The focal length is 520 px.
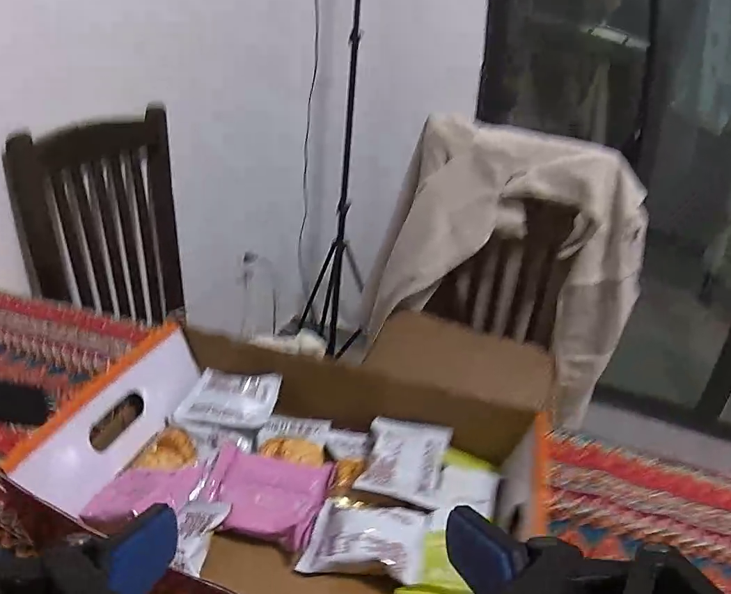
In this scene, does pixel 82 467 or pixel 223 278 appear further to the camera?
pixel 223 278

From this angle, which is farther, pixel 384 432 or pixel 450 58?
pixel 450 58

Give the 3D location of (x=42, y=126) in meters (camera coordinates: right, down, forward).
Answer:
(-0.532, -0.319, 0.728)

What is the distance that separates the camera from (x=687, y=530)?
1.174 ft

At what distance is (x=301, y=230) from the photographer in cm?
176.0

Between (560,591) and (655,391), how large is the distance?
211.4cm

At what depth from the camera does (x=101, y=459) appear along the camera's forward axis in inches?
13.29

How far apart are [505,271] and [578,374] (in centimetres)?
27.7

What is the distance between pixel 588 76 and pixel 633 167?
34.5 cm

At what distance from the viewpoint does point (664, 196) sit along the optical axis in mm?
1600

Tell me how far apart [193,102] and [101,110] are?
29.0 cm

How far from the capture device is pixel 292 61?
1.450 metres

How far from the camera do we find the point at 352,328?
191.7 cm

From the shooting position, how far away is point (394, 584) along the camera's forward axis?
0.299m

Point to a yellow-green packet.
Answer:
(441, 574)

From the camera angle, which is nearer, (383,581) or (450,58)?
(383,581)

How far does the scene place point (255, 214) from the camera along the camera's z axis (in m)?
1.490

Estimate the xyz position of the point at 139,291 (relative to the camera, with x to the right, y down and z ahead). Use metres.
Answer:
(-0.475, -0.024, 1.026)
